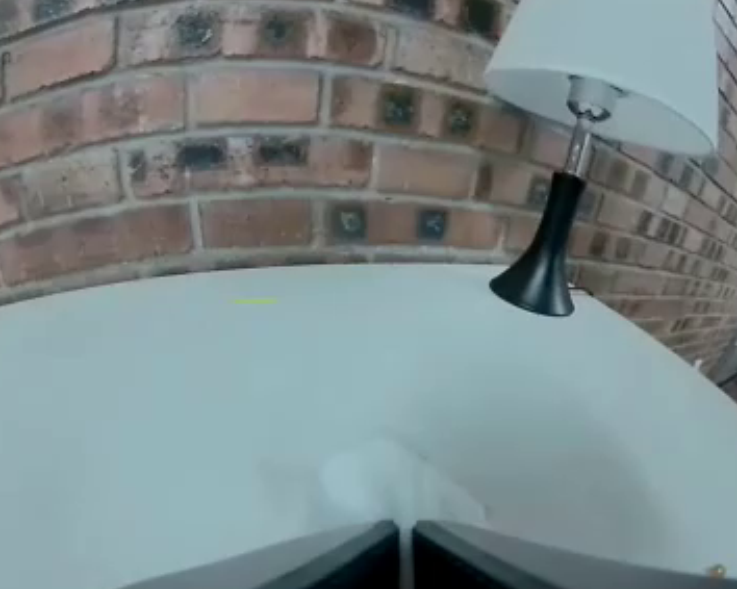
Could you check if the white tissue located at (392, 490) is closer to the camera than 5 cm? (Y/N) N.
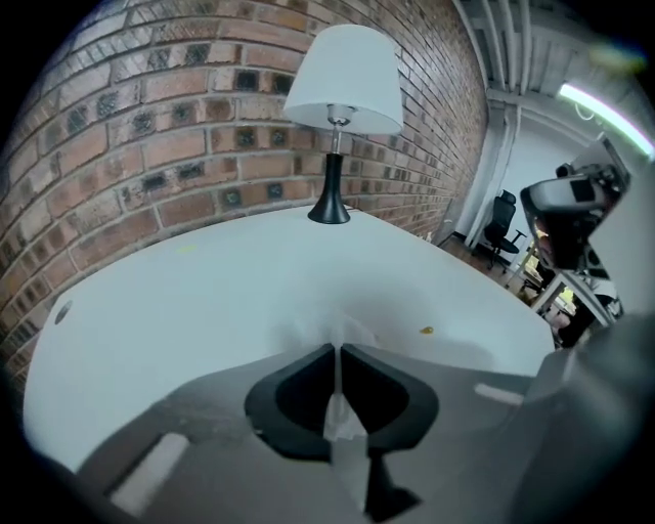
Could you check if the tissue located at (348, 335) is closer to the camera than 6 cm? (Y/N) N.
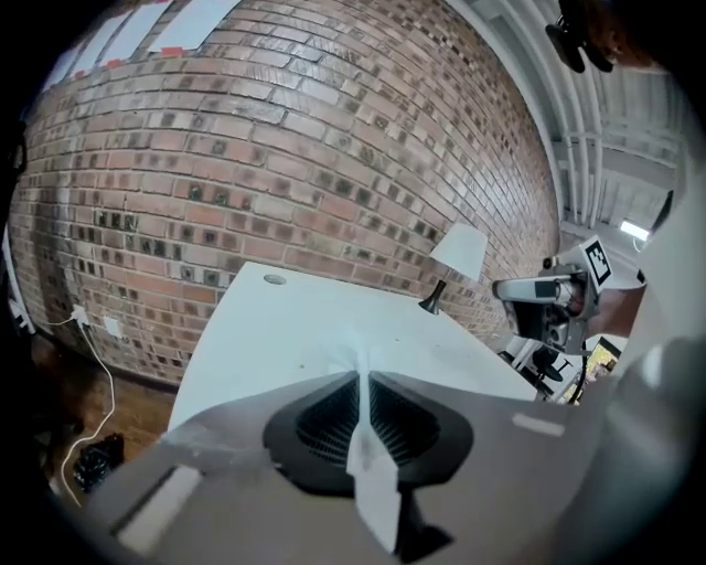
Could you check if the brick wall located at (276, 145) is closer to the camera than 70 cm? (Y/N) Y.
